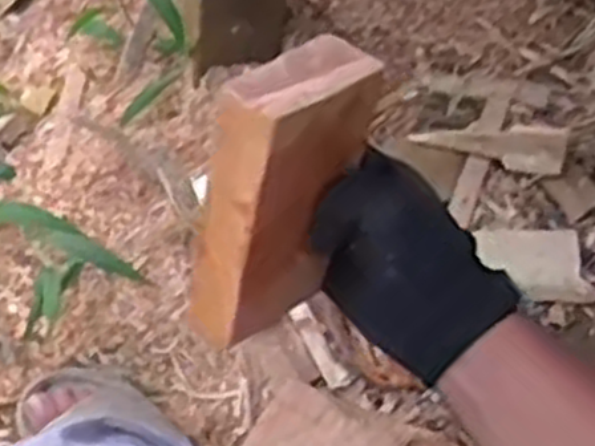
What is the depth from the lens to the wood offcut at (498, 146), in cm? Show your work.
Edges: (407, 140), (569, 140)
True size parallel to the image plane ≈ 17.2 cm
Size in the image = 569 − 407 = 162 px
Focal length ≈ 1030 px
Depth = focal length × true size / size in the image = 1030 × 17.2 / 162 = 109.4 cm
